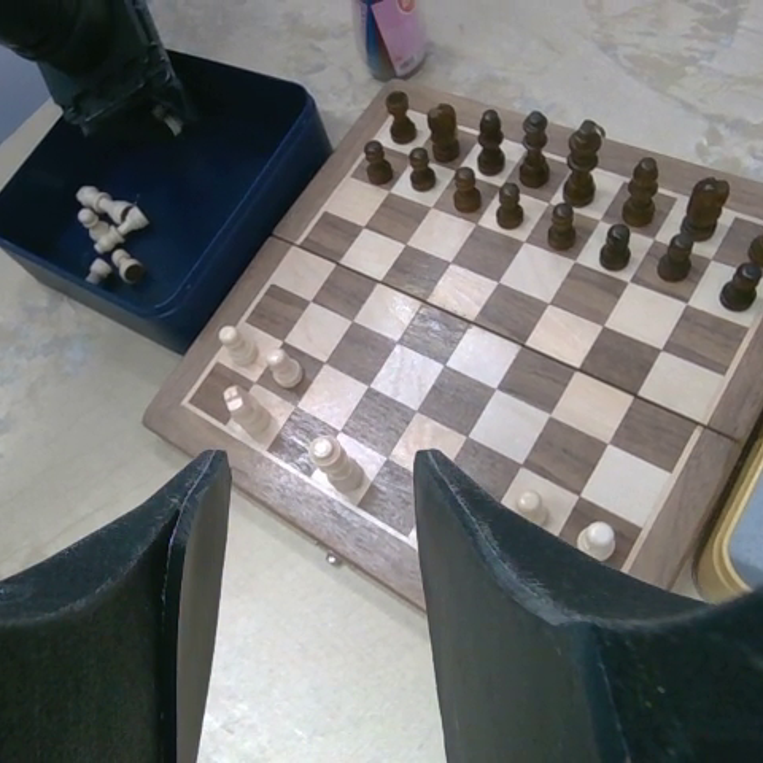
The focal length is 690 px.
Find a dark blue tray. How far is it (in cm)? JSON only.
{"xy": [213, 182], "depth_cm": 50.5}
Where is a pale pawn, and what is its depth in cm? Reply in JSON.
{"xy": [603, 533], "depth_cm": 29.6}
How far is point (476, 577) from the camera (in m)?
0.09
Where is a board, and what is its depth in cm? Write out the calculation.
Position in the image: (579, 374)
Edges: (282, 224), (735, 460)
Span in the image = √((735 - 282)² + (460 - 224)²) = 511 px
Actual span ≈ 28.4 cm
Distance = focal length × actual span / span in the image = 690 × 28.4 / 511 = 38.3 cm
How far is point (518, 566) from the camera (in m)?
0.08
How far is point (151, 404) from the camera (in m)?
0.41
